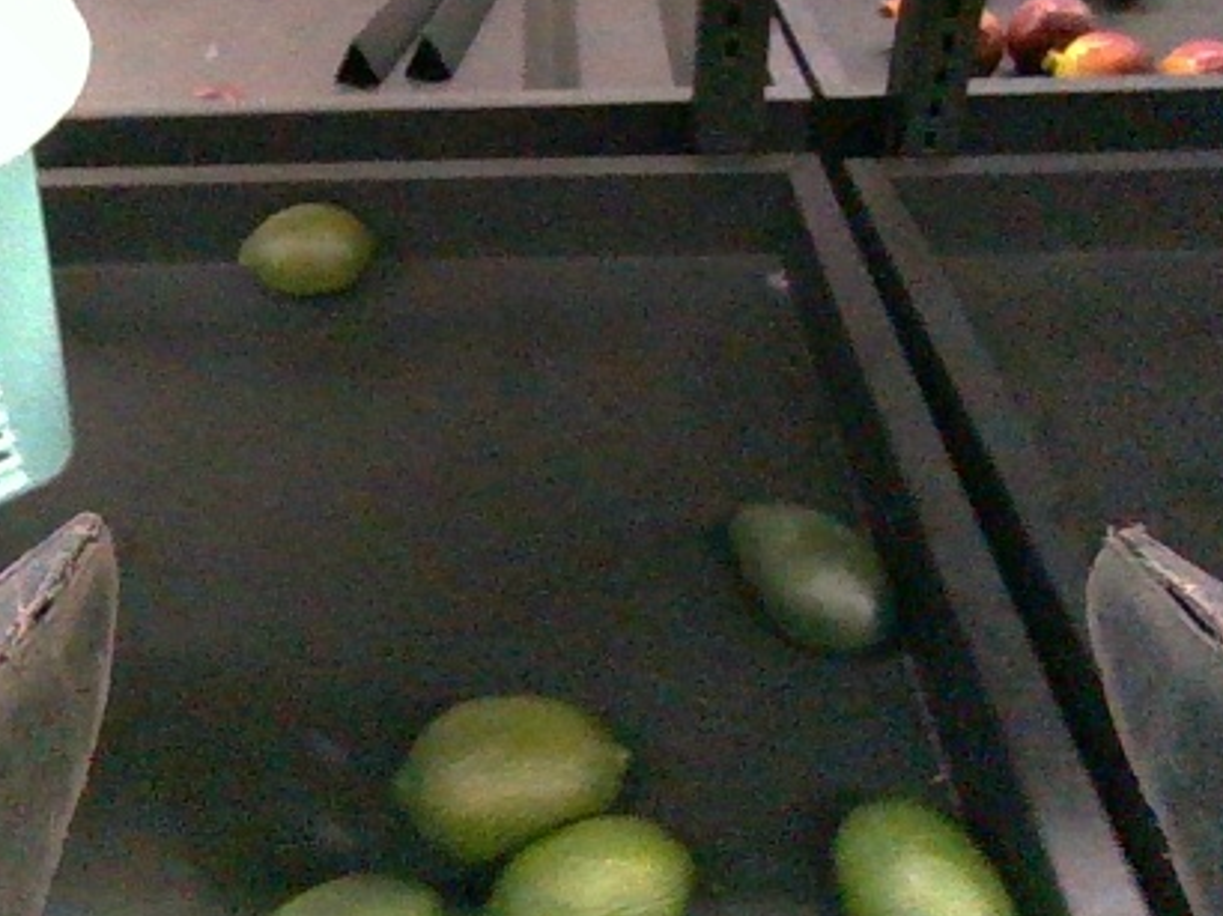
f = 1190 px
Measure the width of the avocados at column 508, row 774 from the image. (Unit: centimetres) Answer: 6.3 centimetres
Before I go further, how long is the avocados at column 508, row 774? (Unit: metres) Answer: 0.092 metres
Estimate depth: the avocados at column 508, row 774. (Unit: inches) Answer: 19.4 inches
